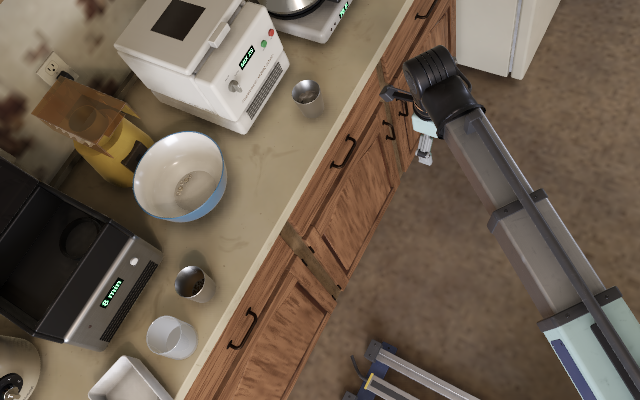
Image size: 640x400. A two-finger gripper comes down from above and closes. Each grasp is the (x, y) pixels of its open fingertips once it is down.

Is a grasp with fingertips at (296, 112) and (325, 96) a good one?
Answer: Yes

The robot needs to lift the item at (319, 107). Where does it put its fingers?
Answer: [[298, 113], [325, 100]]

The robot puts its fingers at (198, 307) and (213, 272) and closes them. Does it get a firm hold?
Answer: Yes

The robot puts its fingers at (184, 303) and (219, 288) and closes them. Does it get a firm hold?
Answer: No

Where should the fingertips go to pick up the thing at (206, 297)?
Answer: [[198, 305], [215, 277]]

